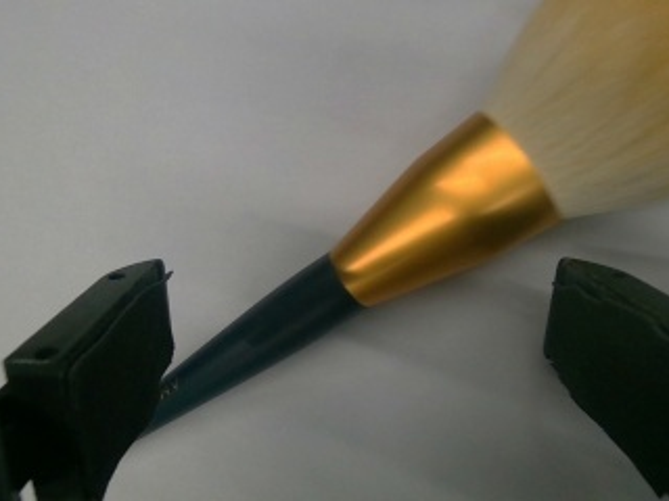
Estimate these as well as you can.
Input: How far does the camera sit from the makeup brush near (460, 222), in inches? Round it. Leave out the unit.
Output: 4
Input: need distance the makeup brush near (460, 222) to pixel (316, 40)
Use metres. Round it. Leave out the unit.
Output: 0.07
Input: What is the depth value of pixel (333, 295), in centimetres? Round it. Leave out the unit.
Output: 11
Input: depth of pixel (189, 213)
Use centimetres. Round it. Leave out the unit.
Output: 14
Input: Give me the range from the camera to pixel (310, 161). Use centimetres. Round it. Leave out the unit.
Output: 13
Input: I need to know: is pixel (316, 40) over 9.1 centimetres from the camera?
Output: Yes.
